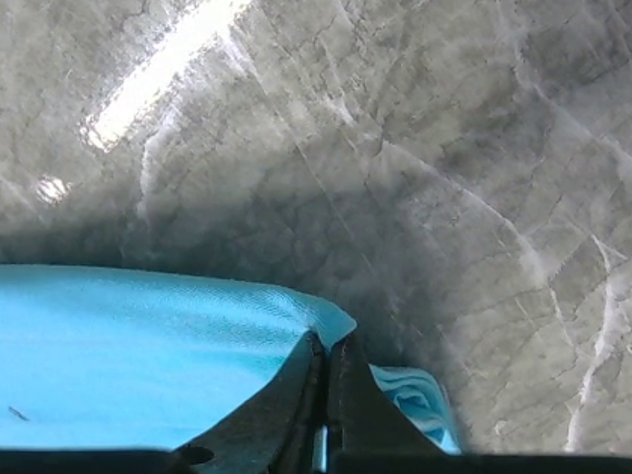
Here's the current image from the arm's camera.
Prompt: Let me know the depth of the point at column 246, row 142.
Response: 17.0 cm

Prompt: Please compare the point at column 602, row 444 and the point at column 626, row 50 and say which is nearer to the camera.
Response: the point at column 626, row 50

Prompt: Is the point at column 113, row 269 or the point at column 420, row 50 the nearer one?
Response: the point at column 420, row 50

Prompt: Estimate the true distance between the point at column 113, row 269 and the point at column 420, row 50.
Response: 12.3 cm

